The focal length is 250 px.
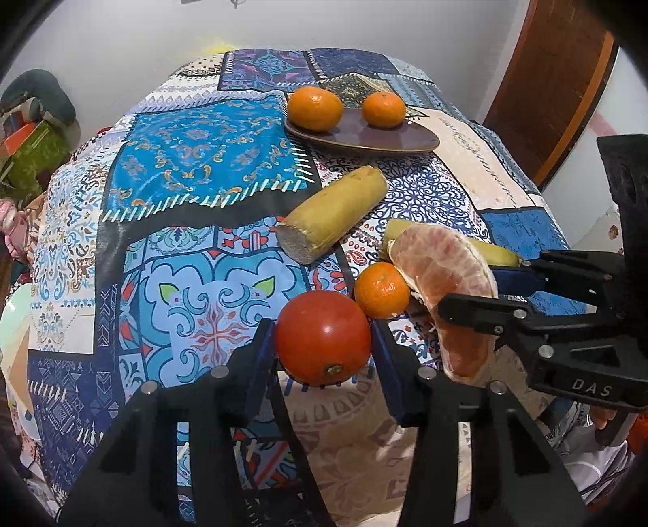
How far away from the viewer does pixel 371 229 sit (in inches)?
7.99

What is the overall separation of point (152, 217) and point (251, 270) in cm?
11.2

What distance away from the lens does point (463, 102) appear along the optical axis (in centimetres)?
153.4

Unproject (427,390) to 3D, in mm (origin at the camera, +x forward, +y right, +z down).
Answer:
(67, 33, 41)

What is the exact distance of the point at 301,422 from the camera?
0.351 ft

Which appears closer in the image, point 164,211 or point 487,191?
point 164,211

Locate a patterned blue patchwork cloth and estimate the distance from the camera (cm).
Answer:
(203,154), 22.5 cm

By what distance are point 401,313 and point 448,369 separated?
5.1 cm

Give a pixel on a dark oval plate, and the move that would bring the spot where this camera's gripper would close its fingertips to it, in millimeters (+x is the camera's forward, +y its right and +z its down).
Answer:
(401,140), offset (157, 100, -192)

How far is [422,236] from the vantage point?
14.4 cm

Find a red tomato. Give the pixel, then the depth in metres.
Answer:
[323, 337], 0.102 metres

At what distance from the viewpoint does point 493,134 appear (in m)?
0.378

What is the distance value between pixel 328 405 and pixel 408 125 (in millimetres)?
359

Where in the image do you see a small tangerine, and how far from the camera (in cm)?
(382,289), 14.6 cm

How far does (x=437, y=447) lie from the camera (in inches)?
1.73

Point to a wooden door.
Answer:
(559, 81)

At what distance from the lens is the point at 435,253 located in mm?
137

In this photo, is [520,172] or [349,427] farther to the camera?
[520,172]

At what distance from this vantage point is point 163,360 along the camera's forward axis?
12.8cm

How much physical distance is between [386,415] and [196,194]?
8.95 inches

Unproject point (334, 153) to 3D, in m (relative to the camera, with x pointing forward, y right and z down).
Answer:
(0.258, 0.011, -0.119)

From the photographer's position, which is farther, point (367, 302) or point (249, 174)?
point (249, 174)
